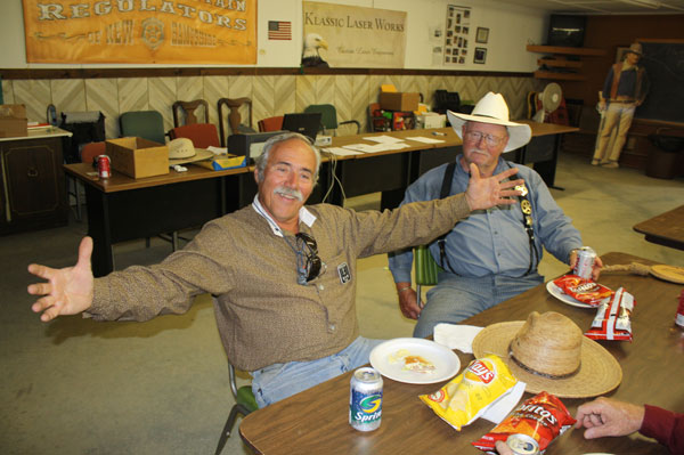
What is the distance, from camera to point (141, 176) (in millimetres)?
3586

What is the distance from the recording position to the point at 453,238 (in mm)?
2570

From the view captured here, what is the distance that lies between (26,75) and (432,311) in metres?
4.63

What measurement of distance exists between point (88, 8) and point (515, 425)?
216 inches

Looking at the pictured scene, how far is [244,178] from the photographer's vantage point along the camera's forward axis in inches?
165

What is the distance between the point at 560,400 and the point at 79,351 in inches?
104

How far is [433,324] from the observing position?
89.1 inches

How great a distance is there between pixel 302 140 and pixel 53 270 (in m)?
1.04

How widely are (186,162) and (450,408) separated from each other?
308 centimetres

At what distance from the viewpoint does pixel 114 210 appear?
3605 millimetres

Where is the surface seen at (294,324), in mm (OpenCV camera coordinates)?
(-151, 308, 1801)

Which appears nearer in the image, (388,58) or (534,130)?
(534,130)

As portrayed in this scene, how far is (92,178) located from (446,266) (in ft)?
7.45

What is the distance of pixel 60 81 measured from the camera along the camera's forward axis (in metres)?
5.36

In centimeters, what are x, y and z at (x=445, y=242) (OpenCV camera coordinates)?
(47, 7, 259)

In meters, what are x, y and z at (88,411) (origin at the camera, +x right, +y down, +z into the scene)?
(-1.16, 0.84, 2.59)

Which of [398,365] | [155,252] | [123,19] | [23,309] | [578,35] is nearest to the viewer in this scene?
[398,365]

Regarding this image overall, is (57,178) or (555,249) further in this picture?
(57,178)

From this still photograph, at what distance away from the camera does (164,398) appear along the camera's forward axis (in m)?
2.73

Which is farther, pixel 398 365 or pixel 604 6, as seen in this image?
pixel 604 6

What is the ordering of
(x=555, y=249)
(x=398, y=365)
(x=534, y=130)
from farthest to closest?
(x=534, y=130), (x=555, y=249), (x=398, y=365)

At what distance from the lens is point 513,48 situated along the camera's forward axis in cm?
1024

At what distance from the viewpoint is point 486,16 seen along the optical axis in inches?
374
